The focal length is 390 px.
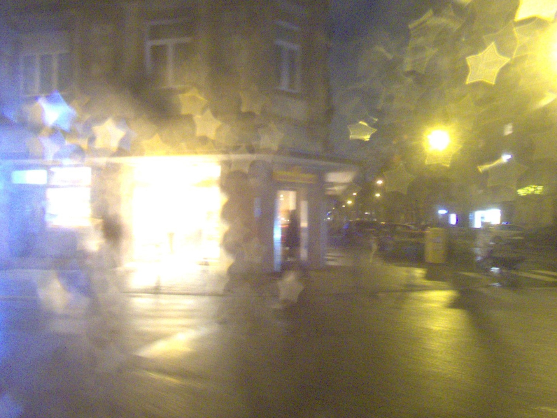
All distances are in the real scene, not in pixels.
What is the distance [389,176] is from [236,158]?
30.5 metres

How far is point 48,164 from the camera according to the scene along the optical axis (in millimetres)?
10579

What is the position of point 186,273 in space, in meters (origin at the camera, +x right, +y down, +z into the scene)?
(-2.47, 1.68, 10.18)

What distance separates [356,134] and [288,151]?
10042mm

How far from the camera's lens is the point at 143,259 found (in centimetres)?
1136

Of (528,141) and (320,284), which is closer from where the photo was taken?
(320,284)

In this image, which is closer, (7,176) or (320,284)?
(320,284)

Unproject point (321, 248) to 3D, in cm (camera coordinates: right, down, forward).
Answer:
(125, 116, 1179)

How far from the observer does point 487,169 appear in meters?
50.5

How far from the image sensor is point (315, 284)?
9481 mm

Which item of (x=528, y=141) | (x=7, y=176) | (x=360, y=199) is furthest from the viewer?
(x=360, y=199)

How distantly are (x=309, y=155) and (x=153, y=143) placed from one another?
14.6ft

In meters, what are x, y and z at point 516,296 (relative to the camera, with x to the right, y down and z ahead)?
(4.95, 1.79, 8.69)

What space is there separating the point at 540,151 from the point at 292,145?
3759cm

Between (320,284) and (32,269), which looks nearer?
(320,284)

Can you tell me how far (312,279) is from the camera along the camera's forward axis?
10.0 m

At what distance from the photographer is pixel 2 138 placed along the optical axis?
11.4 metres

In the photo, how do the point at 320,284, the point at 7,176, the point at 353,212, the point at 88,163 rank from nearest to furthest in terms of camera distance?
the point at 320,284 < the point at 88,163 < the point at 7,176 < the point at 353,212

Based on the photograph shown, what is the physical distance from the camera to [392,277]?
1103 centimetres

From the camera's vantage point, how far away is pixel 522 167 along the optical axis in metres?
42.3

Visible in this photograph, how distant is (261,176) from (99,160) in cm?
435

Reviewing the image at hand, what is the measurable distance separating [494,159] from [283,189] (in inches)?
1795

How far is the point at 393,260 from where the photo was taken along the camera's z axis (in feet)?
52.3
